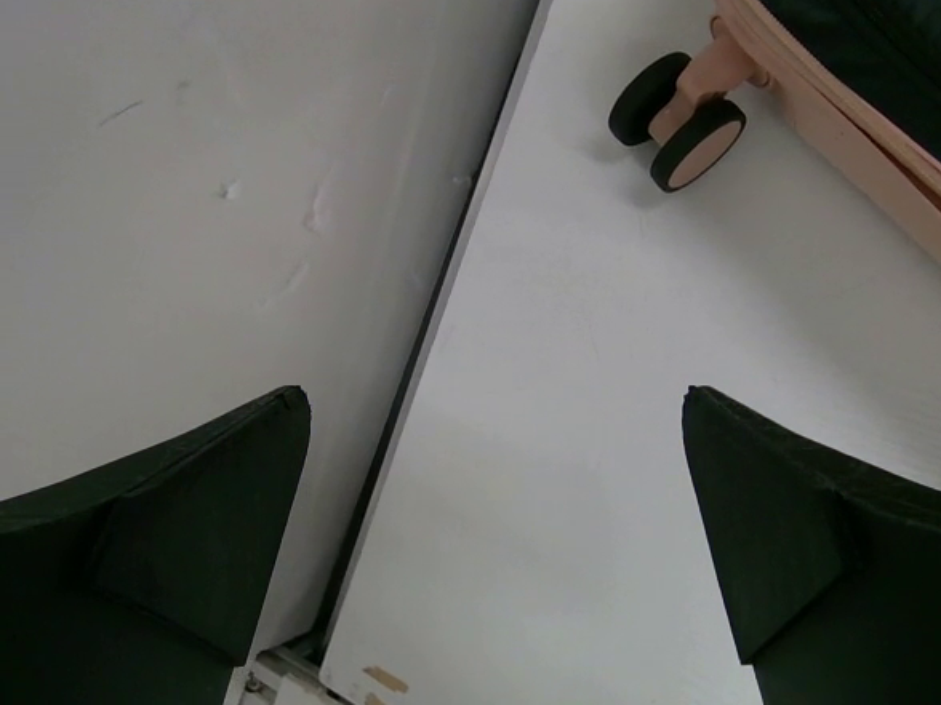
Query: If I nudge the double wheel at (706, 138) horizontally to increase its separation from the gripper, does it move right or left?
Result: right
Query: Which side of the image, right or left, is nearer to the double wheel at (706, 138)?
Result: right
